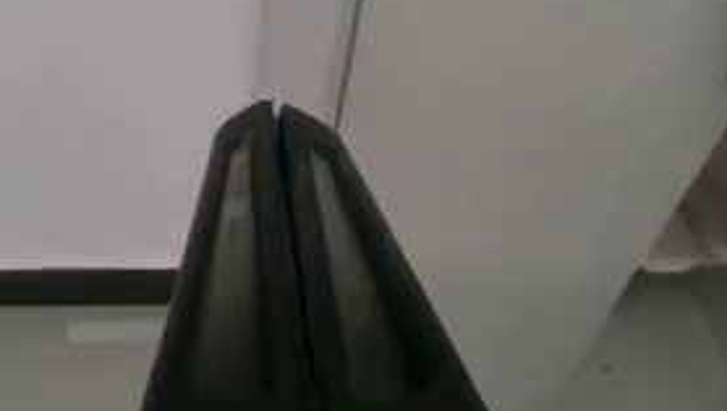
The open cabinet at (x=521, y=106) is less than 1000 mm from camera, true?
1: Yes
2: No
1
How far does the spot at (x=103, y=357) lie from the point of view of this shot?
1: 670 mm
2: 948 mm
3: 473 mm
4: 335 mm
2
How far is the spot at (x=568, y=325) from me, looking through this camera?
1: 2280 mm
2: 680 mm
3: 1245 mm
2
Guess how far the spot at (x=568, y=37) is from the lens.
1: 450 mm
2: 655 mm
1
